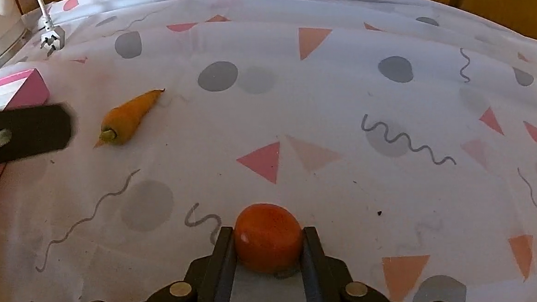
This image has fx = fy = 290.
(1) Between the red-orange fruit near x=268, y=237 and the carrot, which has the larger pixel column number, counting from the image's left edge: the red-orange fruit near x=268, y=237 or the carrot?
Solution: The red-orange fruit.
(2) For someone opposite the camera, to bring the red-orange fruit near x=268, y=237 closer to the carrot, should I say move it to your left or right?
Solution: Right.
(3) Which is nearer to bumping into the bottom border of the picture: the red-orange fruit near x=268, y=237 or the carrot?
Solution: The red-orange fruit.
